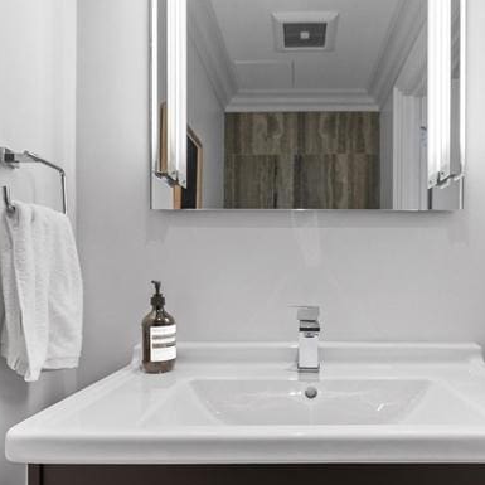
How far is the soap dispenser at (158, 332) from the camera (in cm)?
129.8
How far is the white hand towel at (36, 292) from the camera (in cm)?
110.0
